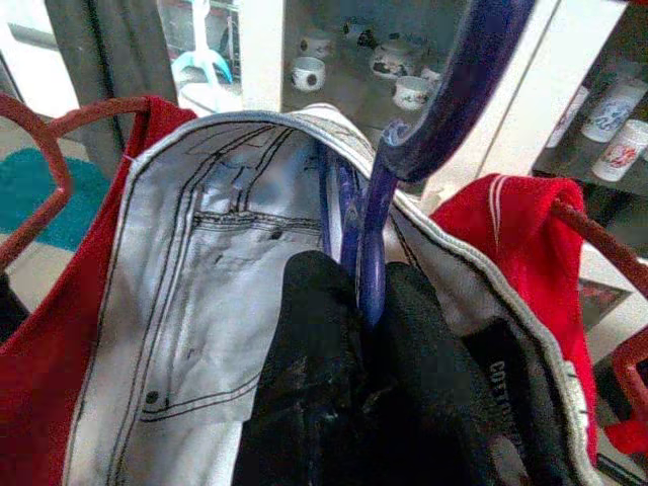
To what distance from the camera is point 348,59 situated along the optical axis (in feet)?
2.279

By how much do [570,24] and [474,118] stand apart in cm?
53.0

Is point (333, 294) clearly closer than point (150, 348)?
Yes

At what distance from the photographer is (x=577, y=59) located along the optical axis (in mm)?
484

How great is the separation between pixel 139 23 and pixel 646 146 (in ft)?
3.213

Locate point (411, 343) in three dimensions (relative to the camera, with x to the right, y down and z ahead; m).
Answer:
(0.014, 0.017, 0.066)

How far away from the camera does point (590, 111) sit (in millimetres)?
593

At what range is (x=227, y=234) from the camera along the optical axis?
14.5 cm

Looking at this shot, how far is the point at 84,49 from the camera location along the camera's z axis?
3.016ft

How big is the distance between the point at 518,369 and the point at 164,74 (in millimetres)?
1068

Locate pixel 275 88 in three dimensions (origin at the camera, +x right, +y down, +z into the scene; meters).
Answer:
(-0.075, -0.231, 0.627)

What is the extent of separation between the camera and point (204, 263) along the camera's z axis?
0.151 meters

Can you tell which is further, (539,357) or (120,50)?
(120,50)

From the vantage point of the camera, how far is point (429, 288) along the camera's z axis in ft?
0.276

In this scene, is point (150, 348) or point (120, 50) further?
point (120, 50)

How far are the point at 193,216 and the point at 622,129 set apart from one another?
0.673 m

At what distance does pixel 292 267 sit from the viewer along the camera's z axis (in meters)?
0.084
